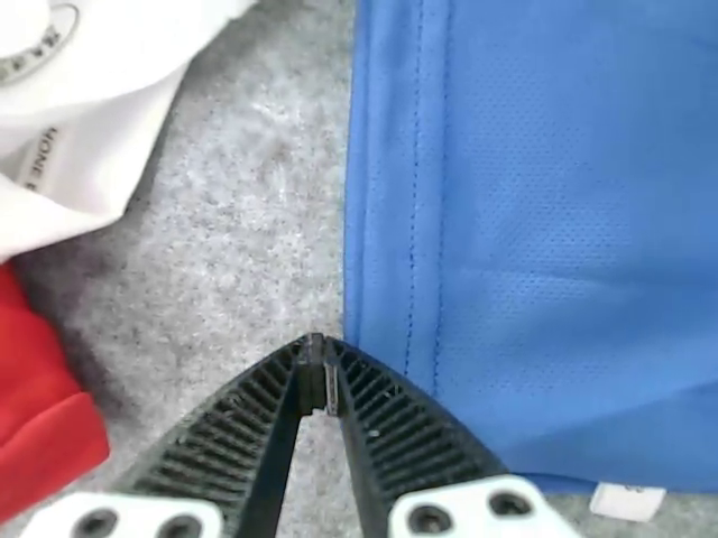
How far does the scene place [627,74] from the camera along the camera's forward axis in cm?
12.1

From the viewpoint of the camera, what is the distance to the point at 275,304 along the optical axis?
5.20 inches

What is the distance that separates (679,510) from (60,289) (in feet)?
0.559

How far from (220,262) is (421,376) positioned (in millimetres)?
58

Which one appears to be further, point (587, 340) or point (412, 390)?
point (587, 340)

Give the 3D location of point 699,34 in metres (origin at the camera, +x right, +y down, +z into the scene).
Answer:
(0.083, -0.054, 0.120)

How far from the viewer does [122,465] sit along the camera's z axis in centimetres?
13.9

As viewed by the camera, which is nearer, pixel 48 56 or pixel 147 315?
pixel 48 56

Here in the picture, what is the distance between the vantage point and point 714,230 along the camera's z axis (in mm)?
121

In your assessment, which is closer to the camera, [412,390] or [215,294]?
[412,390]

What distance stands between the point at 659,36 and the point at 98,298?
15.4 cm

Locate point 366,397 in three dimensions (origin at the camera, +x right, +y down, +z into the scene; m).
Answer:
(0.004, 0.026, 0.101)

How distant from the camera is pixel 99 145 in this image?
0.405ft

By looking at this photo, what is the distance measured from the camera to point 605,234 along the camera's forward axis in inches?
4.82

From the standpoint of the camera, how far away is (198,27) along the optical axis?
0.354 ft

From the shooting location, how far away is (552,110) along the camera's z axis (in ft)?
0.403

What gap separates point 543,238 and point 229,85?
86 millimetres

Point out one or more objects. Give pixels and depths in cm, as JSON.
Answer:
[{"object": "crumpled white shirt", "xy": [101, 101], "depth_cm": 11.3}, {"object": "blue shirt", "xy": [539, 224], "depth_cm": 12.4}, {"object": "white tag", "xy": [628, 498], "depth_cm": 12.8}, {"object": "red shirt", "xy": [39, 438], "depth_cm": 10.6}]
